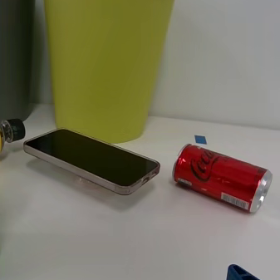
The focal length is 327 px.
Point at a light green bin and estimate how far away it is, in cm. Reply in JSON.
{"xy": [104, 54], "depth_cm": 44.8}
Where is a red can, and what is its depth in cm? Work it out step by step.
Pixel: (222, 176)
Opposite edges: (213, 198), (228, 156)
Apparent size = sqrt((228 - 213)^2 + (198 - 156)^2) = 45 px
True size ≈ 5.3 cm
Depth = focal length * true size / apparent size = 327 * 5.3 / 45 = 38.5 cm
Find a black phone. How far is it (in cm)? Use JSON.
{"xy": [92, 159], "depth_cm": 39.0}
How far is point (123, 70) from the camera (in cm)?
46.6
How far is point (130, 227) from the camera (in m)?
0.341
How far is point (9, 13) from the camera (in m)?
0.463
